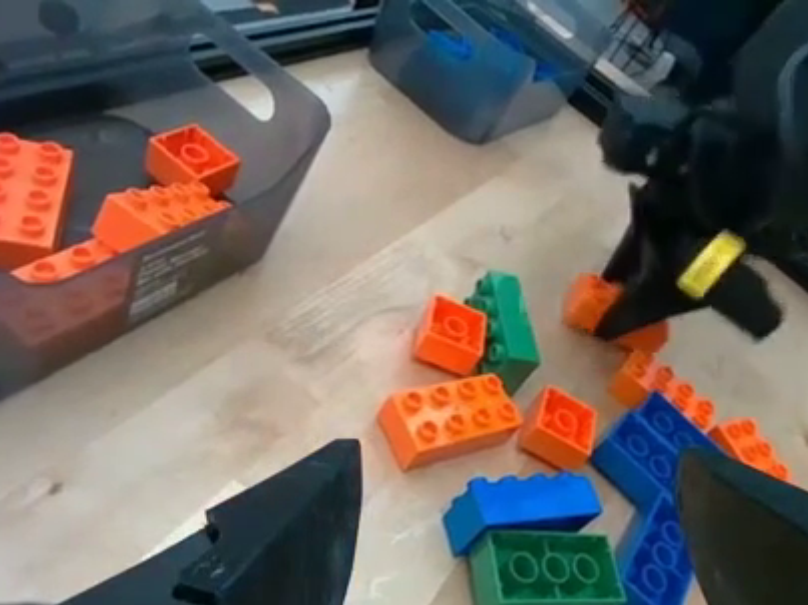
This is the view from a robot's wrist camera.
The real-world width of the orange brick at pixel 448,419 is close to 3.5 cm.
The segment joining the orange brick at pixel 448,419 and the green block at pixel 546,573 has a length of 8.2 cm.
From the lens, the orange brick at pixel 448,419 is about 30.6 cm away.
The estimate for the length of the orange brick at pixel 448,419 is 6.5 cm.
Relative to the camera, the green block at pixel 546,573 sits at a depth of 27.9 cm.
